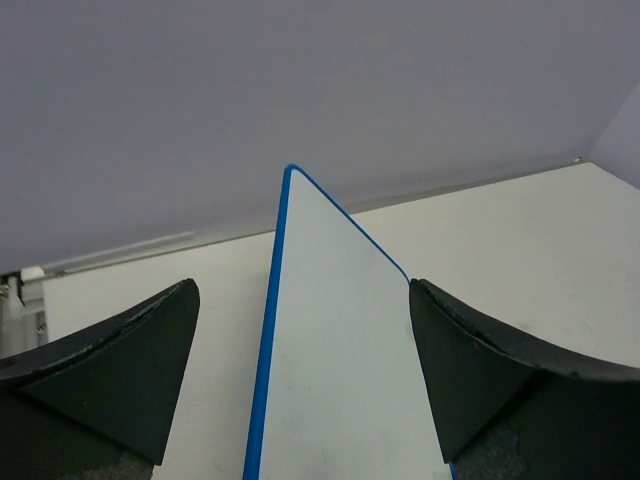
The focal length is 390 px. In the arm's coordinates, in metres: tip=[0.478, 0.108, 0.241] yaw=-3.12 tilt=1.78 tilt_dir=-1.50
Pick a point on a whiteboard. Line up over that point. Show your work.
Whiteboard: at (343, 404)
Going straight down, the gripper lands at: (279, 400)
Gap right in the image ≈ 0.042 m
Gap up in the image ≈ 0.022 m
Image right, in the arm's axes = (cos(yaw), sin(yaw)) = (cos(-3.12), sin(-3.12)) = (-1.000, -0.022)
Image up, in the arm's axes = (-sin(yaw), cos(yaw)) = (0.022, -1.000)
Move = gap right × image right + gap up × image up = 0.042 × (-1.000, -0.022) + 0.022 × (0.022, -1.000) = (-0.042, -0.023) m
Target = tip + move = (0.478, 0.108) + (-0.042, -0.023) = (0.436, 0.085) m
Distance to move = √((-0.042)² + (-0.023)²) = 0.048 m
Lined up before moving (within 0.02 m)? 0.048 ≥ 0.02, so no
